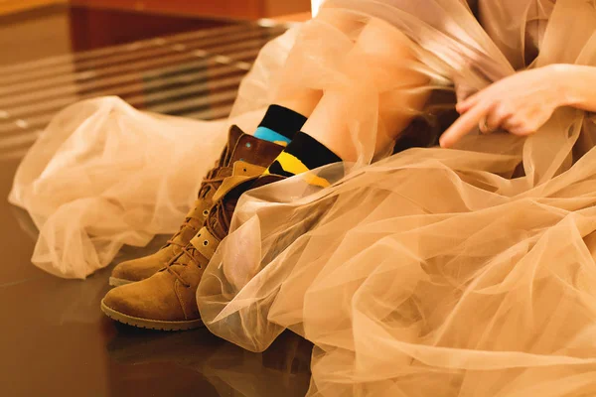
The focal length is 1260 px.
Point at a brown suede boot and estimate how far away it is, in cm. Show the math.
Pixel: (185, 266)
Edge pixels: (135, 326), (262, 167)
Apparent span = sqrt((262 - 135)^2 + (326 - 167)^2) = 203 px
Real span ≈ 25.0 cm
Depth = focal length * real span / apparent span = 1260 * 25.0 / 203 = 155.2 cm
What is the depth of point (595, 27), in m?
1.517
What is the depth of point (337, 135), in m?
1.542
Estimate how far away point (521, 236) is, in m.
1.441
